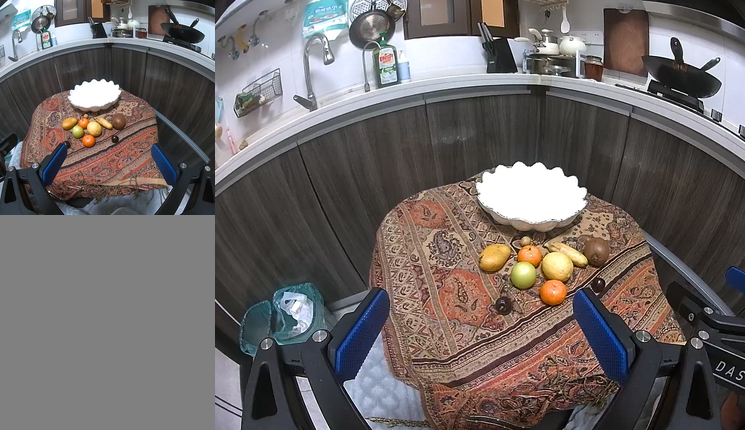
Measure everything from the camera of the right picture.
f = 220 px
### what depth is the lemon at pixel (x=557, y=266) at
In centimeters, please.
36.9 cm.

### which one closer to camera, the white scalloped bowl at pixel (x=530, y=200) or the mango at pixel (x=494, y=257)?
The mango.

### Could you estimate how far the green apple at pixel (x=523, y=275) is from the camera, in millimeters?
373 mm.

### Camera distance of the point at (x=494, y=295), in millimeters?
375 mm.

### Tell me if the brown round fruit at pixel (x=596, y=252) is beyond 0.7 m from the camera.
No.

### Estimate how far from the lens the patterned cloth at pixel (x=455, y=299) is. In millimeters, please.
371 mm.

